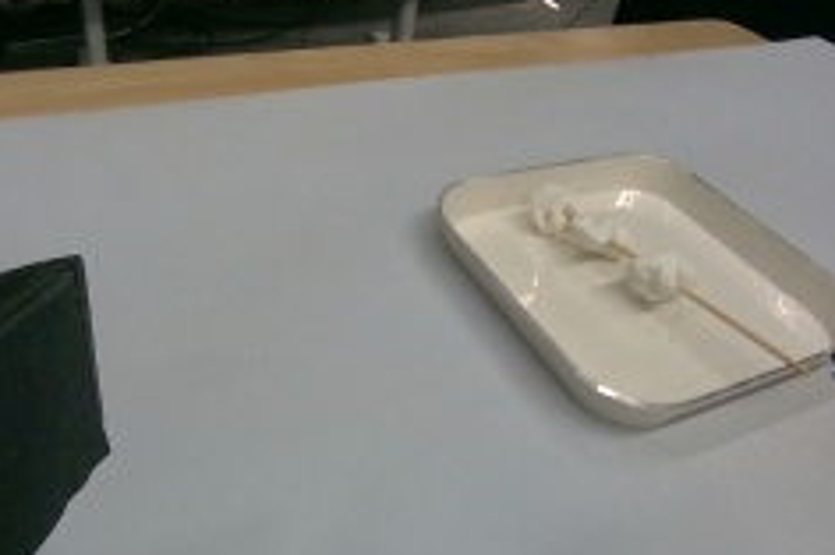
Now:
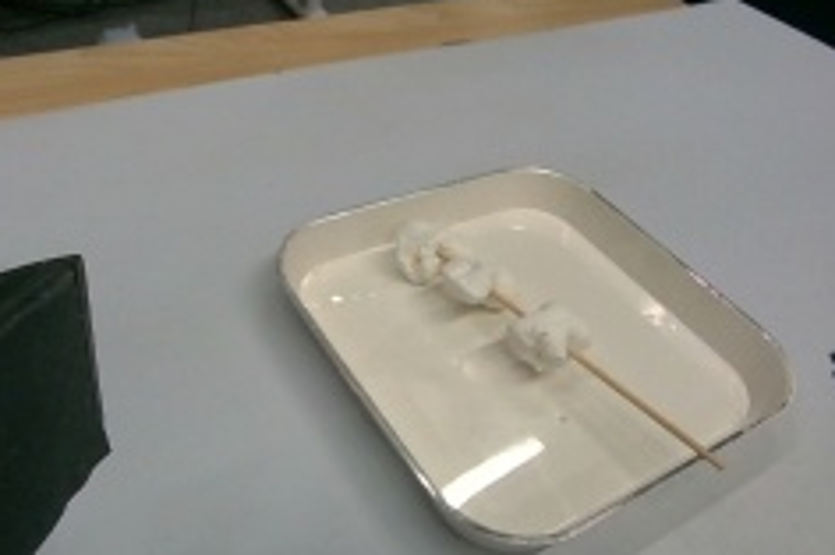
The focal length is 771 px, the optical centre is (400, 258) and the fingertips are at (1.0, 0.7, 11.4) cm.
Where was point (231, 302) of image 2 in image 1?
[397, 240]
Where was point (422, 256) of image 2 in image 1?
[552, 213]
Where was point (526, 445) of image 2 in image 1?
[642, 354]
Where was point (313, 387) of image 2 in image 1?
[468, 303]
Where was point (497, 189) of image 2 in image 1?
[611, 170]
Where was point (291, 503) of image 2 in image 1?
[456, 380]
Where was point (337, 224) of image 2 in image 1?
[482, 186]
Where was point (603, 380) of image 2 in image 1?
[708, 310]
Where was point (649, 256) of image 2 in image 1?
[741, 226]
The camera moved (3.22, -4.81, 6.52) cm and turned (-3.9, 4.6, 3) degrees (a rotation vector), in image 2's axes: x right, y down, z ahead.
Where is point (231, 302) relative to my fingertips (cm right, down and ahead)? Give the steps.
In image 1: (397, 240)
Lens distortion: small
With the camera's turn undone = (397, 240) rotated by (3.9, -4.6, -3) degrees = (332, 189)
Disparity in y = 189 - 302 = -113 px
Pixels from centre = 189 - 258 = -69 px
Depth = (focal length × move down - pixels from centre × move ahead) / disparity = (771 × (-4.81) - (-69) × 6.52) / (-113) = (-3708.51 - (-449.88)) / (-113) = -3258.63 / (-113) = 28.8 cm
Right of the camera = (x - centre x) × depth / focal length = (231 - 400) × 28.8 / 771 = -6.3 cm
Down from the camera = (y - centre y) × depth / focal length = (302 - 258) × 28.8 / 771 = 1.6 cm
From the fingertips = (right, down, depth) - fingertips = (-6.3, 1.6, 28.8) - (1.0, 0.7, 11.4) = (-7.3, 0.9, 17.4) cm
Between the fingers? no
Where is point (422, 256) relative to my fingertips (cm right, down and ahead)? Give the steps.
In image 1: (552, 213)
Lens distortion: small
With the camera's turn undone = (552, 213) rotated by (3.9, -4.6, -3) degrees = (485, 155)
Disparity in y = 155 - 256 = -101 px
Pixels from centre = 155 - 258 = -103 px
Depth = (focal length × move down - pixels from centre × move ahead) / disparity = (771 × (-4.81) - (-103) × 6.52) / (-101) = (-3708.51 - (-671.56)) / (-101) = -3036.95 / (-101) = 30.1 cm
Right of the camera = (x - centre x) × depth / focal length = (422 - 400) × 30.1 / 771 = 0.9 cm
Down from the camera = (y - centre y) × depth / focal length = (256 - 258) × 30.1 / 771 = -0.1 cm
From the fingertips = (right, down, depth) - fingertips = (0.9, -0.1, 30.1) - (1.0, 0.7, 11.4) = (-0.1, -0.8, 18.7) cm
Between the fingers? no
